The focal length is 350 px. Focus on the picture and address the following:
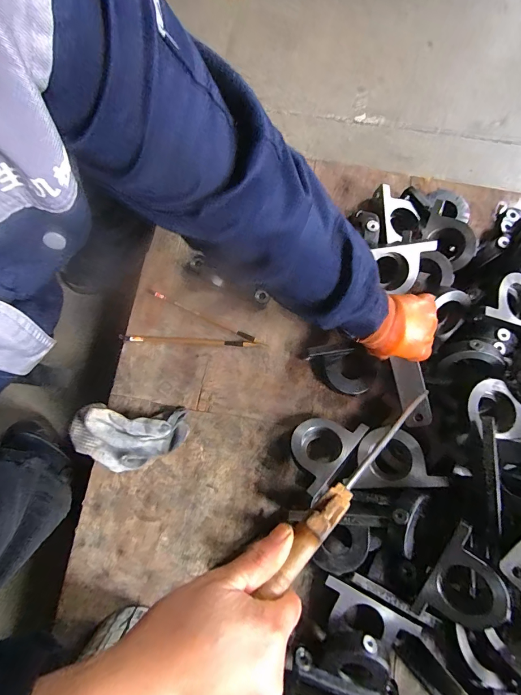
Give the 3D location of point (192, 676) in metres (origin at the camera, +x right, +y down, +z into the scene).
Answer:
(-0.032, 0.156, 0.169)

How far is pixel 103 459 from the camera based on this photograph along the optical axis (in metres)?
0.542

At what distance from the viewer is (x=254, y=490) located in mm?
571

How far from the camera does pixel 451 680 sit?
18.49 inches

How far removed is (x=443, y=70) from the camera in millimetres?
885

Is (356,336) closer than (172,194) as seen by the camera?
No

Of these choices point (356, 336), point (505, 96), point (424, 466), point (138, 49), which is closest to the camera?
point (138, 49)

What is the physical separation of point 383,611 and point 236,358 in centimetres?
43.4

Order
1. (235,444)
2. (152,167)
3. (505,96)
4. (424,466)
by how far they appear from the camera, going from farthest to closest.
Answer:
(505,96) → (235,444) → (424,466) → (152,167)

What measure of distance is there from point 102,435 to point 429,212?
64.8cm

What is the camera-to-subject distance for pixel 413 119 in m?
0.855

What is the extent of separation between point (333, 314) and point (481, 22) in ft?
3.829

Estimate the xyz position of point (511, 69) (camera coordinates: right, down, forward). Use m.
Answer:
(0.639, -0.707, 0.892)

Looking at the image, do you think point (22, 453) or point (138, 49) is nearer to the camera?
point (138, 49)

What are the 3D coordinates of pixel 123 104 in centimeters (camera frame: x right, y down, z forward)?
(-7.2, -12.6, 18.4)

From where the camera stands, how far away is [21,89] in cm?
14.0

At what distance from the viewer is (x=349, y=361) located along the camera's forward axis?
0.607 metres

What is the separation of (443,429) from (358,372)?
0.497ft

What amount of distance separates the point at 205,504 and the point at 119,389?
230 mm

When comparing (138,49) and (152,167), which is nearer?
(138,49)

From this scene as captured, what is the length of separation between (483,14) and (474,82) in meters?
0.301

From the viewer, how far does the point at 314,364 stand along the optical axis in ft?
2.039

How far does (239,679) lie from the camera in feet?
0.582
